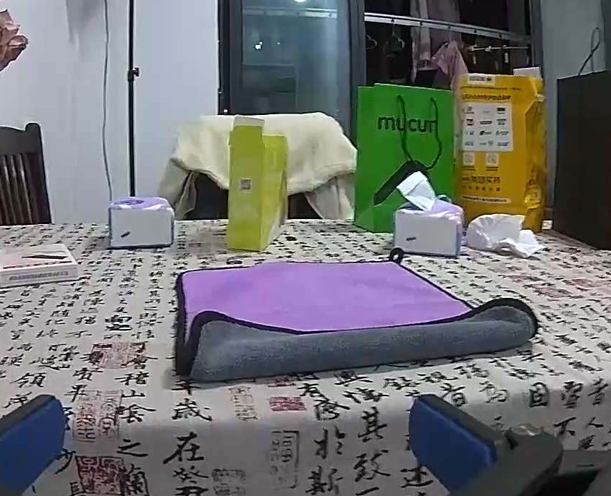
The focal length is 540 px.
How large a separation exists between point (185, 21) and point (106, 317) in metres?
2.014

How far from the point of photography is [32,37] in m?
1.414

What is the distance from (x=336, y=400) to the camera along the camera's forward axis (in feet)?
1.093

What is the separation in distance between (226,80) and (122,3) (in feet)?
1.953

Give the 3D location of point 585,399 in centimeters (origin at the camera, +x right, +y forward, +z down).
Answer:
(21.4, 35.7, 11.0)

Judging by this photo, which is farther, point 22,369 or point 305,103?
point 305,103

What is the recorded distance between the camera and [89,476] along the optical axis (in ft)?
0.970

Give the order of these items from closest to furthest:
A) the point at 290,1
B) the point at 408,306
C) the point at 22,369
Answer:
the point at 22,369 < the point at 408,306 < the point at 290,1

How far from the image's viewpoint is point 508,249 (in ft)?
2.659

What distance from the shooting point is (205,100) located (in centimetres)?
223.7

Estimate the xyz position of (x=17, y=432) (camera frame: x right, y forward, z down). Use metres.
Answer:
(-0.063, 0.102, 0.041)

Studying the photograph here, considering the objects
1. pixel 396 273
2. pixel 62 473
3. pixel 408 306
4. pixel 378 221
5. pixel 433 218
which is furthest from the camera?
pixel 378 221

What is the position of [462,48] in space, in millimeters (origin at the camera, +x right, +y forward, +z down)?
(1067, 3327, -1317)

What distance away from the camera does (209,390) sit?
0.340 meters

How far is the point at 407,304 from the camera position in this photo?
1.735 feet

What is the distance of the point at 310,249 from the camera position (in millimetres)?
812

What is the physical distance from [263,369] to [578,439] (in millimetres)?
253

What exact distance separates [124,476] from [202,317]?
128mm

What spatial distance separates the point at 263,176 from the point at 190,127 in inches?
41.25

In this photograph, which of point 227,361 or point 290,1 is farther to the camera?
point 290,1

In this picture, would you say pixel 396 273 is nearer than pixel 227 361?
No

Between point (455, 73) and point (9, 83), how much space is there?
99.30 inches

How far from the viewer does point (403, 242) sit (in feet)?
2.593
